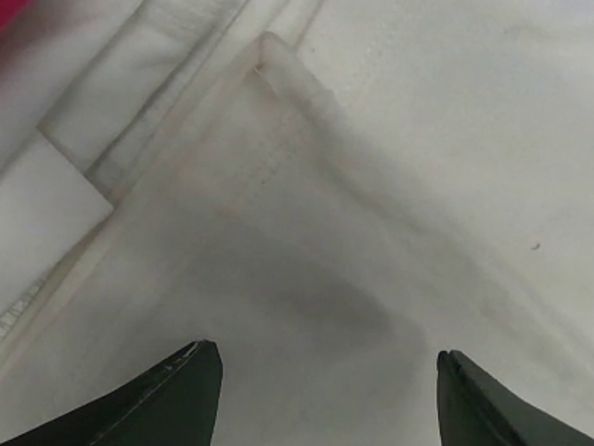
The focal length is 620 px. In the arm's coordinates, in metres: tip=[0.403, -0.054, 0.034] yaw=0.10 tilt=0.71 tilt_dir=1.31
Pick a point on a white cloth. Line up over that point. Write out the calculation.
White cloth: at (507, 142)
Going straight down, the gripper lands at: (308, 339)
Error right in the image ~ 0.054 m
Error up in the image ~ 0.052 m
Image right, in the arm's axes = (cos(yaw), sin(yaw)) = (cos(0.10), sin(0.10)) = (0.995, 0.100)
Image up, in the arm's axes = (-sin(yaw), cos(yaw)) = (-0.100, 0.995)
Move = error right * image right + error up * image up = 0.054 * (0.995, 0.100) + 0.052 * (-0.100, 0.995) = (0.049, 0.057) m
Target = tip + move = (0.403, -0.054) + (0.049, 0.057) = (0.452, 0.003) m
Distance to move = sqrt(0.049**2 + 0.057**2) = 0.075 m
Lined up before moving (within 0.02 m)? 0.075 >= 0.02, so no
